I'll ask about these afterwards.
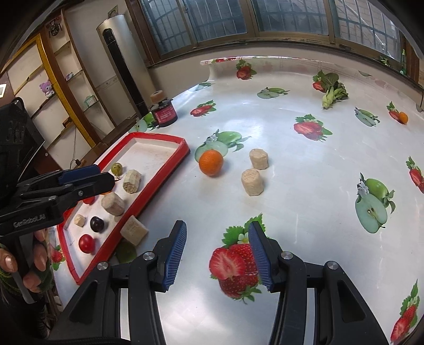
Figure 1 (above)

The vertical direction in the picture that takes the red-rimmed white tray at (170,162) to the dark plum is down.
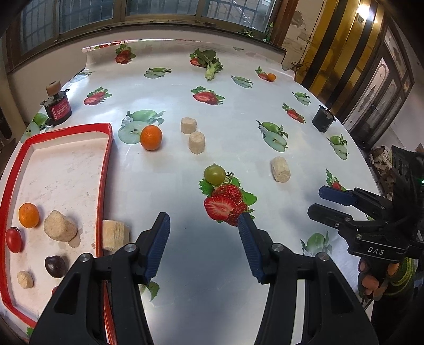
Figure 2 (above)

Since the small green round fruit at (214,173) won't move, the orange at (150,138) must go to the right in the image to meet it.
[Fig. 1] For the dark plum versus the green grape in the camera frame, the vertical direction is down.
